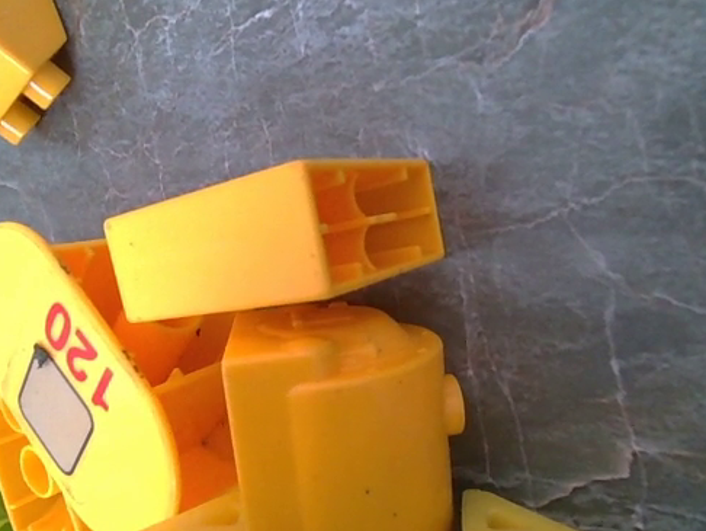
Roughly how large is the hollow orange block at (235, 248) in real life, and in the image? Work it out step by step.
Actual size ≈ 4.7 cm
Edge pixels: (117, 278), (434, 199)
Size in pixels = √((434 − 117)² + (278 − 199)²) = 327 px
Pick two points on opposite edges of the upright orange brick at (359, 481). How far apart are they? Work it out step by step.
Actual size ≈ 2.9 cm
Edge pixels: (238, 481), (451, 481)
Size in pixels = 451 − 238 = 213 px
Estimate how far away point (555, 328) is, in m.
0.08
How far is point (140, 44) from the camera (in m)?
0.11
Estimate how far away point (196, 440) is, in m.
0.09
